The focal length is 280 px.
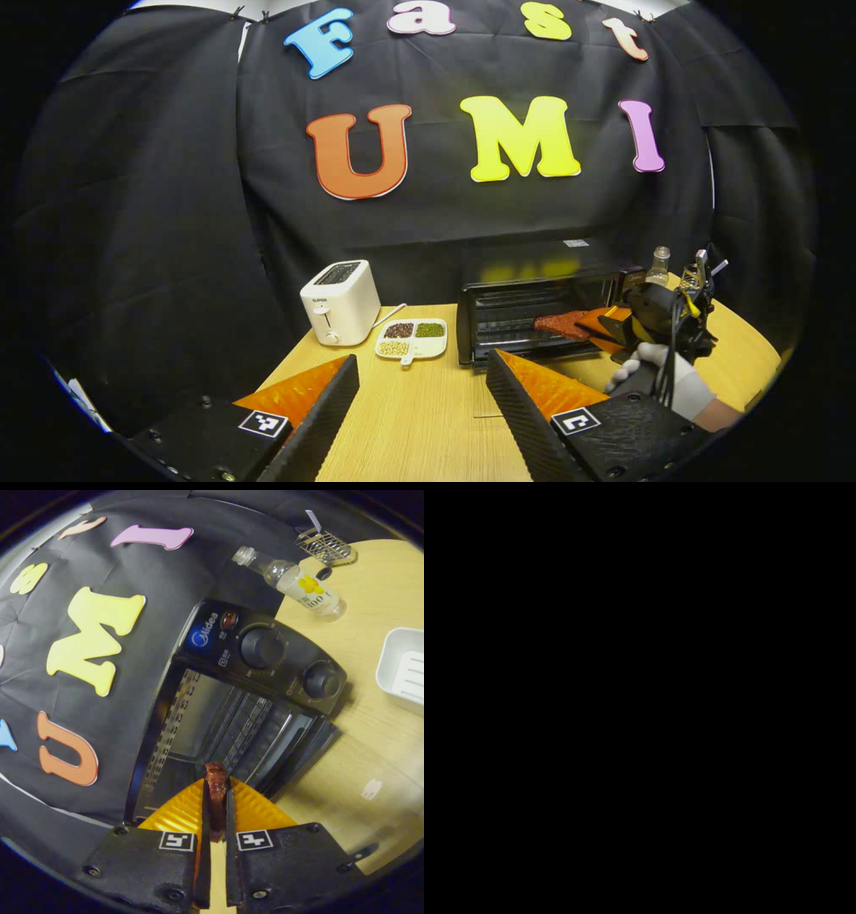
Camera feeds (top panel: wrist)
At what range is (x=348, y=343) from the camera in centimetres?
52.0

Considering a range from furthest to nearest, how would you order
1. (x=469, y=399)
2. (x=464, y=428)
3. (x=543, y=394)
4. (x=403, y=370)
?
1. (x=403, y=370)
2. (x=469, y=399)
3. (x=464, y=428)
4. (x=543, y=394)

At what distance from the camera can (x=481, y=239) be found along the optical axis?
0.712 metres

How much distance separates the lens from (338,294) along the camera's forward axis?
0.495 metres

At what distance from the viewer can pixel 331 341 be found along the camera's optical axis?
1.684 ft

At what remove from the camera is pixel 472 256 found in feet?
1.715

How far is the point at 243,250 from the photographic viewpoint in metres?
0.630

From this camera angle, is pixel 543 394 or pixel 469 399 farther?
pixel 469 399

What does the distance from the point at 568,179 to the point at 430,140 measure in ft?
1.318

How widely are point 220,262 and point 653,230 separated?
1.304m

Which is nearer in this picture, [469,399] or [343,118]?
[469,399]

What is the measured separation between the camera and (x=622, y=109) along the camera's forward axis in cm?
60.0

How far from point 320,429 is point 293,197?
731 millimetres

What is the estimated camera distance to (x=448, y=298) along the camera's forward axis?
0.752 m

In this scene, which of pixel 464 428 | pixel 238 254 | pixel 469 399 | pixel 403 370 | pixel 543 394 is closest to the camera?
pixel 543 394

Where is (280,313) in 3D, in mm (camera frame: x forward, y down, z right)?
(736, 257, -461)

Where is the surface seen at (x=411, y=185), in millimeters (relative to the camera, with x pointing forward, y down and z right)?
(704, -166, -45)

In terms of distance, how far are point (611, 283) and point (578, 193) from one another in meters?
0.404

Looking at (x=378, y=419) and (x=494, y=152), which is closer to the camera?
(x=378, y=419)

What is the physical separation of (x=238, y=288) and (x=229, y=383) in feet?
1.091

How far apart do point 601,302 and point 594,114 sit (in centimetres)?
64.2

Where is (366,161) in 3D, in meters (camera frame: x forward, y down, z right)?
(0.690, -0.245, -0.167)

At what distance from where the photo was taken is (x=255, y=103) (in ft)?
1.933
